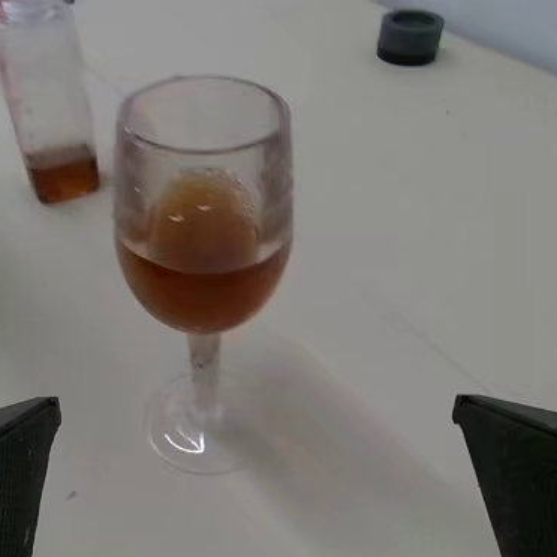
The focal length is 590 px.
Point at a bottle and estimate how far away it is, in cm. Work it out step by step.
Location: (44, 113)
Edge pixels: (8, 107), (85, 89)
Size in pixels = √((85 − 8)² + (107 − 89)²) = 79 px
Physical size ≈ 5.7 cm
Distance from the camera = focal length × physical size ÷ size in pixels = 590 × 5.7 ÷ 79 = 42.6 cm
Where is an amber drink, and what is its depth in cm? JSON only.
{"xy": [202, 277], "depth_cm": 21.0}
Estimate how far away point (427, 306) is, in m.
0.395
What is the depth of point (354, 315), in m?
0.389
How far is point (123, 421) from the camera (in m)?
0.334
